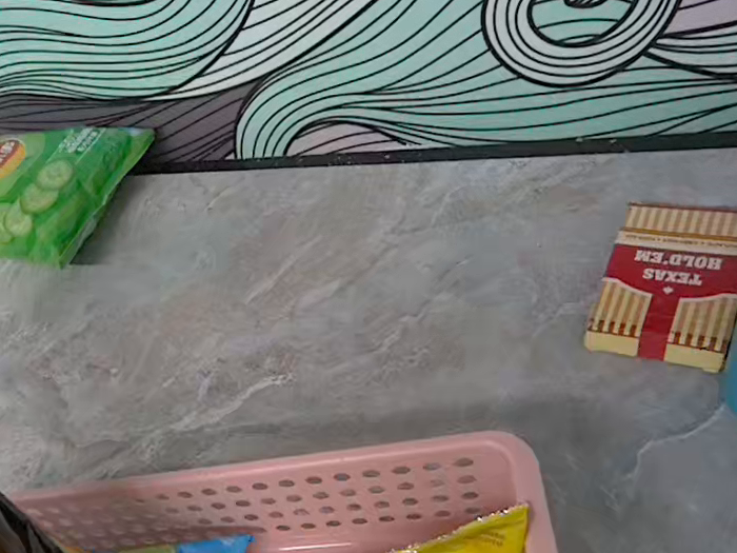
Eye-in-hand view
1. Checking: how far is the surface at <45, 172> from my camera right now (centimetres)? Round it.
~63 cm
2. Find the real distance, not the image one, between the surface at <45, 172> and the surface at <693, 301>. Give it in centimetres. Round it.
~51 cm
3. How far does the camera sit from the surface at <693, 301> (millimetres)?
~462 mm
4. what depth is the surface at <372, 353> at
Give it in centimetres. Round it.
~49 cm
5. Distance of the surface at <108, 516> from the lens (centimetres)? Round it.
~39 cm
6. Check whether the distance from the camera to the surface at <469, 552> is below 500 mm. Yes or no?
yes
